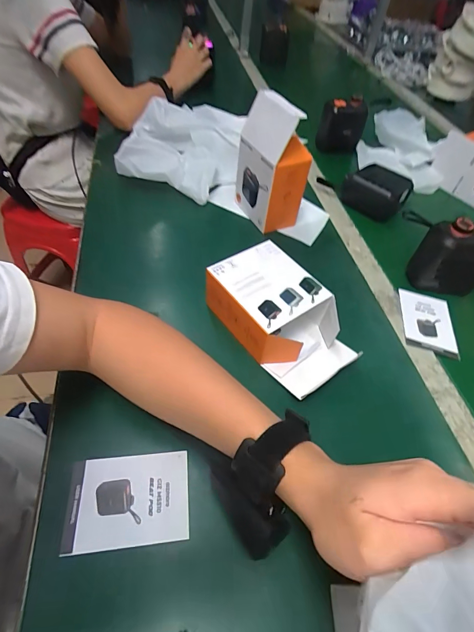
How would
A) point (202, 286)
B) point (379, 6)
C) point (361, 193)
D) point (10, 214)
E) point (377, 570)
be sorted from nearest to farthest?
point (377, 570), point (361, 193), point (202, 286), point (10, 214), point (379, 6)

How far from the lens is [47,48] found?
2.090 ft

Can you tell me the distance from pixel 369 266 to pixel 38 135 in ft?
2.772

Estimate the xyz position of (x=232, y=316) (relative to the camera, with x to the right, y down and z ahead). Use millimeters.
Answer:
(-5, 0, 379)

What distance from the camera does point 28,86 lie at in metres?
0.735

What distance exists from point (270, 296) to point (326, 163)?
21.70 inches

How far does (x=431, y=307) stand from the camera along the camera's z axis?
1.540 feet

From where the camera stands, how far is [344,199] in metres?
0.629

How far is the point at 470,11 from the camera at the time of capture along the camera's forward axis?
82.9cm

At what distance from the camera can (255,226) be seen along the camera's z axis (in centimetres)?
54.2

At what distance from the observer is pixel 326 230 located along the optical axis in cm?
55.3

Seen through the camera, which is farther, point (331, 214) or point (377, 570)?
point (331, 214)

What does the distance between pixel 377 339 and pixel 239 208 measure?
312mm

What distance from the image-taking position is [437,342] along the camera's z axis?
430 millimetres

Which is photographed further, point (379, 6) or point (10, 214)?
point (379, 6)

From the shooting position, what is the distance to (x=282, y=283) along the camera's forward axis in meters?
0.374

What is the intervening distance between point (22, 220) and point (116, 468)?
96.4cm

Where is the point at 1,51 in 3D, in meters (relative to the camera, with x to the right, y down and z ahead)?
(-0.480, -0.539, 0.680)

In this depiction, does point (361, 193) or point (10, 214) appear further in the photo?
point (10, 214)

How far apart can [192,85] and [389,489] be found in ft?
3.549

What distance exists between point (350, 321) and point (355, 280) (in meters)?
0.089

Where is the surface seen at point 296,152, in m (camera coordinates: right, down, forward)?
(0.079, -0.218, 0.446)

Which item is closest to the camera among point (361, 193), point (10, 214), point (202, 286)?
point (361, 193)
